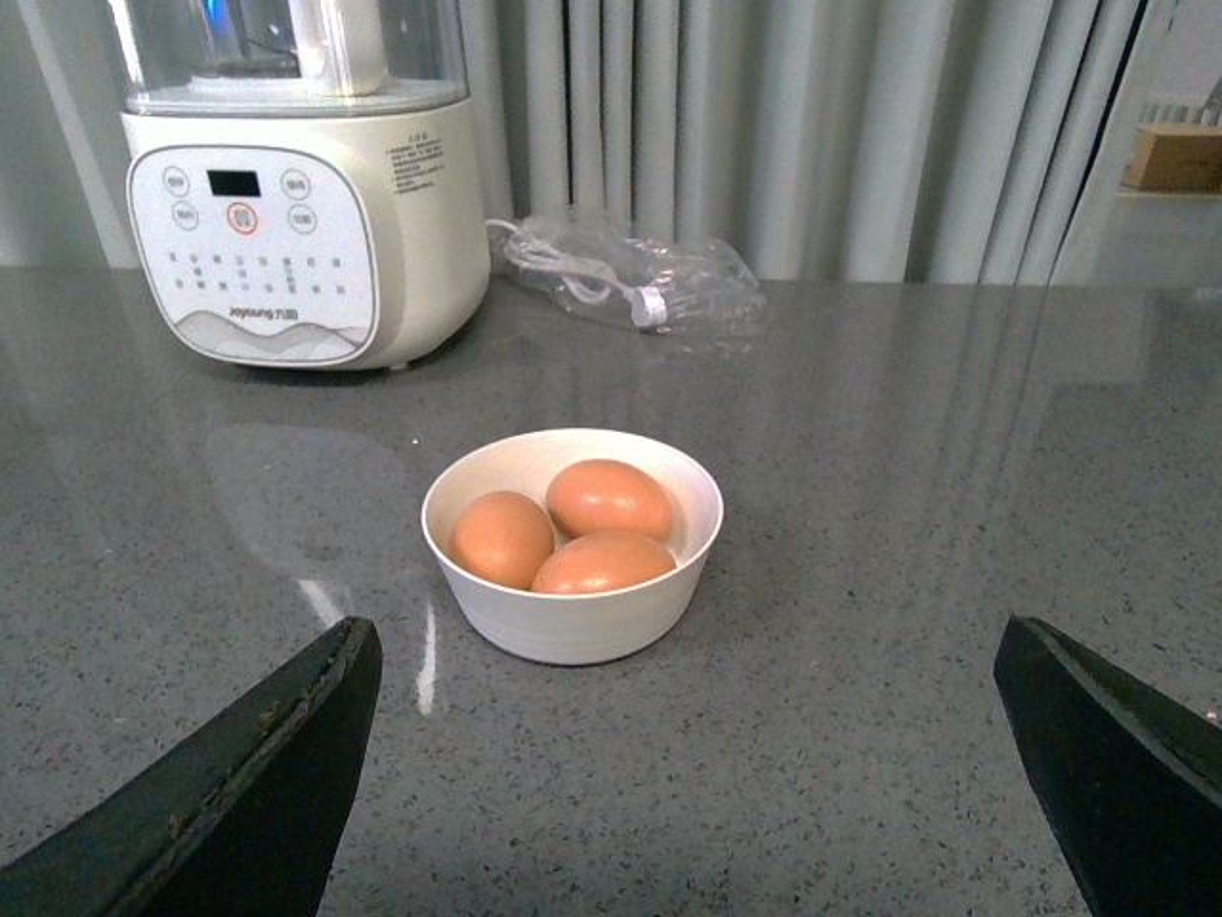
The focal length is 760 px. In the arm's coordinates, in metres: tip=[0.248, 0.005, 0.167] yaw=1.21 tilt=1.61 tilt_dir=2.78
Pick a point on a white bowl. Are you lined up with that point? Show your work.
White bowl: pixel (575, 621)
Spot straight below the gripper: below the image
Gap right in the image ≈ -0.022 m
Gap up in the image ≈ 0.127 m
Image right, in the arm's axes = (cos(yaw), sin(yaw)) = (cos(1.21), sin(1.21)) = (0.353, 0.936)
Image up, in the arm's axes = (-sin(yaw), cos(yaw)) = (-0.936, 0.353)
Move = gap right * image right + gap up * image up = -0.022 * (0.353, 0.936) + 0.127 * (-0.936, 0.353) = (-0.127, 0.024) m
Target = tip + move = (0.248, 0.005) + (-0.127, 0.024) = (0.121, 0.029) m
Distance to move = sqrt((-0.127)^2 + 0.024^2) = 0.129 m
Lined up (within 0.02 m)? 0.129 >= 0.02, so no
